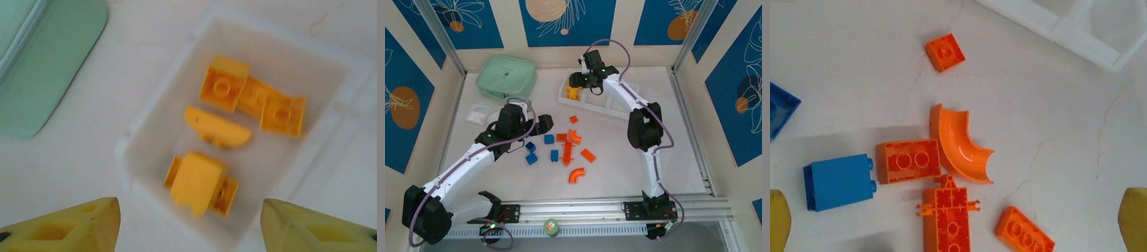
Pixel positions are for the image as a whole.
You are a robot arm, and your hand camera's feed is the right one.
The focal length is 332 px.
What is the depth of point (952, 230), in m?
0.264
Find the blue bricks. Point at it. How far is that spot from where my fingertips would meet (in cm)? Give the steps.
Where the fingertips would meet: pixel (953, 206), depth ≈ 9.4 cm
Blue bricks: pixel (840, 182), depth ≈ 22.1 cm
Ahead = object depth - fingertip depth = 22.1 - 9.4 = 12.7 cm
Right of the fingertips ≈ -7.4 cm
Down from the fingertips ≈ 3.2 cm
Straight-line distance = sqrt(ahead^2 + right^2 + down^2) = sqrt(12.7^2 + (-7.4)^2 + 3.2^2) = 15.0 cm
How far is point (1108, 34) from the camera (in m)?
0.464
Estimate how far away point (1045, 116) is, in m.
0.392
